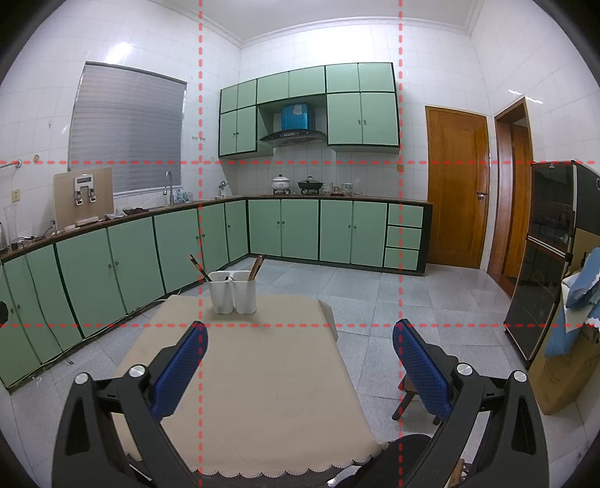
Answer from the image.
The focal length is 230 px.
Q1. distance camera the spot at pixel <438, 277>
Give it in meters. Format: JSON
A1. {"value_m": 2.22}

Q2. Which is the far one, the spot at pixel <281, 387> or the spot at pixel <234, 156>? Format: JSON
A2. {"value": "spot at pixel <234, 156>"}

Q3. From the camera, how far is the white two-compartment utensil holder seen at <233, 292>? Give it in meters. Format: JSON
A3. {"value_m": 0.69}

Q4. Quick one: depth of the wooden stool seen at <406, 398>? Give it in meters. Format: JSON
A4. {"value_m": 0.71}

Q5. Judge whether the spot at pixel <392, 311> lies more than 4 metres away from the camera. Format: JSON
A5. {"value": false}

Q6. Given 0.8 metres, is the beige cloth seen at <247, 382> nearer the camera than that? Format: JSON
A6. {"value": true}

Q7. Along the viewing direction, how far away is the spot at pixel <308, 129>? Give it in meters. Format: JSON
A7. {"value_m": 2.33}

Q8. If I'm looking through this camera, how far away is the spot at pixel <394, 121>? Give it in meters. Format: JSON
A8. {"value_m": 1.98}

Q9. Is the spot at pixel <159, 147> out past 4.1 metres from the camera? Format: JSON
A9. {"value": false}

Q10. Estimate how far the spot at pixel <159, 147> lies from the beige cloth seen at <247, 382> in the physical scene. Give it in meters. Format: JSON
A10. {"value_m": 2.55}

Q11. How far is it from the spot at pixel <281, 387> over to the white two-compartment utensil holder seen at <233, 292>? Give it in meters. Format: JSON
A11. {"value_m": 0.35}

